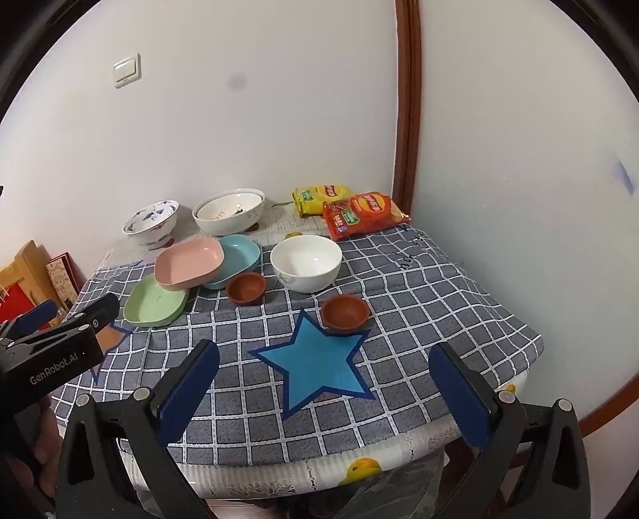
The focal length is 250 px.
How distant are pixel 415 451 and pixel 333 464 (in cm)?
10.0

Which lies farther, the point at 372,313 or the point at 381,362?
the point at 372,313

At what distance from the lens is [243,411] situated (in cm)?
26.4

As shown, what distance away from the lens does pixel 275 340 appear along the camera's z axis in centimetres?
35.3

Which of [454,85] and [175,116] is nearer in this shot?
[454,85]

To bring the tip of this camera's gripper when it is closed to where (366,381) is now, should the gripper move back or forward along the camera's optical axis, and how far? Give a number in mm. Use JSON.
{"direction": "forward", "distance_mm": 166}

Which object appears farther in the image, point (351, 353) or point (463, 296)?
point (463, 296)

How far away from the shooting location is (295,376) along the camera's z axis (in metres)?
0.30

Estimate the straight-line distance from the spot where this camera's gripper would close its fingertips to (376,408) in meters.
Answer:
0.20

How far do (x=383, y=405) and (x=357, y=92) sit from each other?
76.0cm

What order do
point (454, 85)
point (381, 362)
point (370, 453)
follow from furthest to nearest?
point (454, 85), point (381, 362), point (370, 453)

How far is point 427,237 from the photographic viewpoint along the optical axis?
609mm

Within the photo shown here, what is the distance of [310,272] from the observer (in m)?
0.45

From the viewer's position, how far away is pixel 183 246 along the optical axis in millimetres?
457

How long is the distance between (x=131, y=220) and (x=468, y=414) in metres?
0.80

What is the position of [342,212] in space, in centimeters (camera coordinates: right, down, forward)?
(4.1, -13.7, 55.0)

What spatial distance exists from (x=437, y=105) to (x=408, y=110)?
108 millimetres

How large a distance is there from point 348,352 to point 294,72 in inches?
27.24

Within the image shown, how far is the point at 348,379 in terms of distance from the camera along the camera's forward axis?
0.985 ft

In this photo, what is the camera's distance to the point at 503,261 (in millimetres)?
453

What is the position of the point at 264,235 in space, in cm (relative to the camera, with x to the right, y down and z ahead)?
(-14.3, -8.6, 56.7)

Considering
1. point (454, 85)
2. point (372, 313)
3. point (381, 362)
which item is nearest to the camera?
point (381, 362)

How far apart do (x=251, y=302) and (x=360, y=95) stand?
2.123 ft

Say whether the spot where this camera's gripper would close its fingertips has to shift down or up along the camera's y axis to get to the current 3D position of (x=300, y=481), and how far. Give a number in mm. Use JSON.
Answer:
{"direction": "down", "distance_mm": 199}

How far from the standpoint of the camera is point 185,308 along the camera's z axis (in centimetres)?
38.7

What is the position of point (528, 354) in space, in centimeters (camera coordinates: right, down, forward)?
(34.2, 13.8, 29.0)

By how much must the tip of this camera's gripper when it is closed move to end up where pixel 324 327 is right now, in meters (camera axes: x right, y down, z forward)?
(-0.002, 0.048, 0.243)
